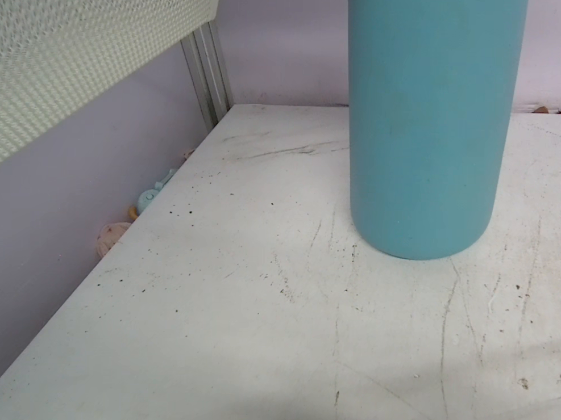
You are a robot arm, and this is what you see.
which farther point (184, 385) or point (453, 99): Point (184, 385)
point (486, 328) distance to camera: 0.205 m
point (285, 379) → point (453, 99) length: 0.164 m
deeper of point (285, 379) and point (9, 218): Point (9, 218)
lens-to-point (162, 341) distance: 0.246 m
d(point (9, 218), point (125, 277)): 0.078 m
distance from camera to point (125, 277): 0.296 m
